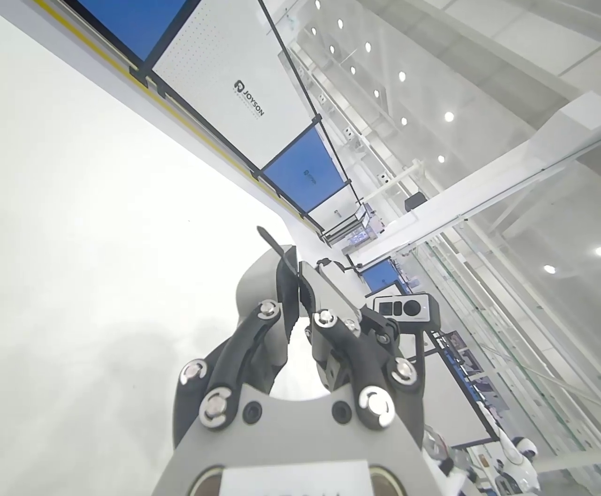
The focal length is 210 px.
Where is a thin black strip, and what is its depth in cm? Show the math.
Pixel: (316, 119)
Opposite edges: (263, 171), (320, 116)
Size in pixels = sqrt((320 - 263)**2 + (171 - 116)**2) = 79 px
Actual size ~ 87.5 cm
Depth = focal length * actual size / size in pixels = 210 * 87.5 / 79 = 232.6 cm
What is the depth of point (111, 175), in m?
0.256
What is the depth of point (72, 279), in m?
0.173
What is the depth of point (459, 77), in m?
3.067
